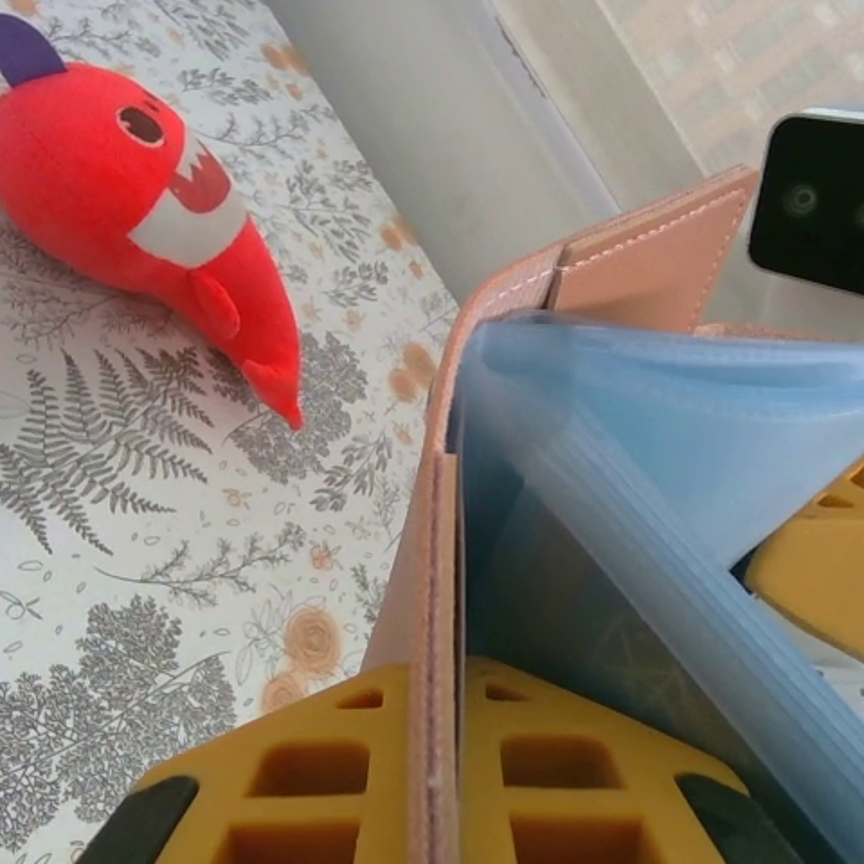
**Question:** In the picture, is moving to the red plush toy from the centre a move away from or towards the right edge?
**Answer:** away from

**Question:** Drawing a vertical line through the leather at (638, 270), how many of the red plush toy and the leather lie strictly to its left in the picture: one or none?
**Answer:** one

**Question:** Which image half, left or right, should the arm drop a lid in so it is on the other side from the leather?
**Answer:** left

